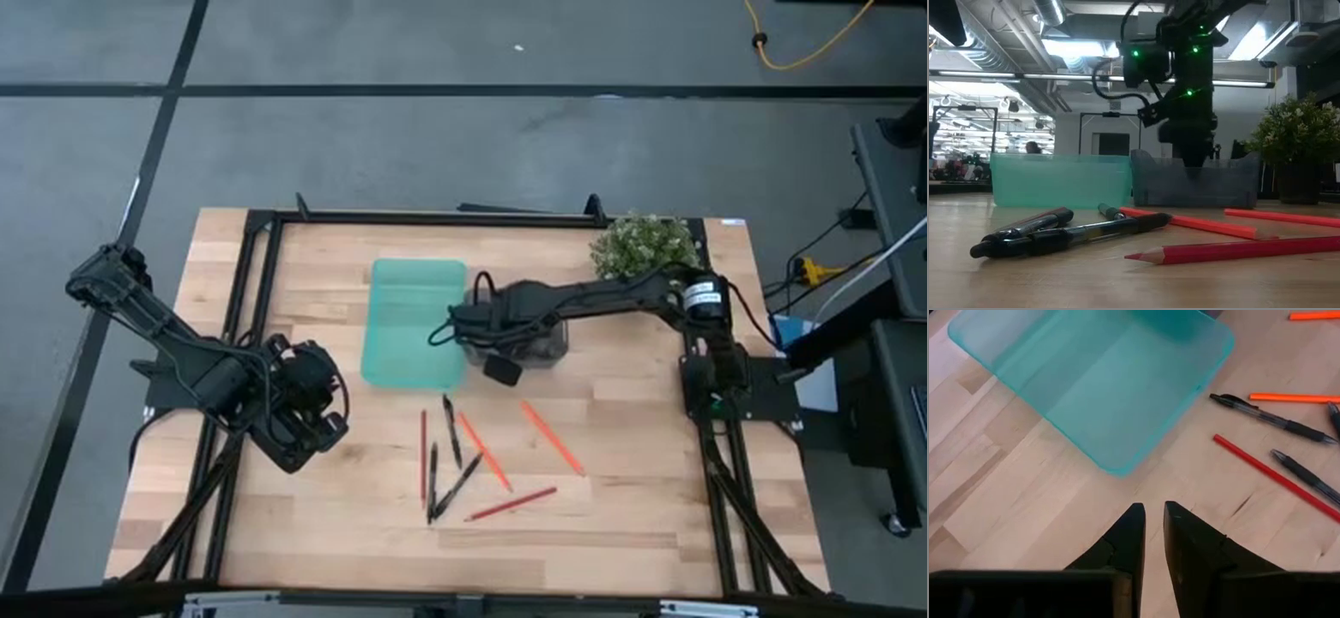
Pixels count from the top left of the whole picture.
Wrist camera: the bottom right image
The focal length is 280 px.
Measured at the fingertips, my distance to the teal tray at <1093, 379> is 268 mm.
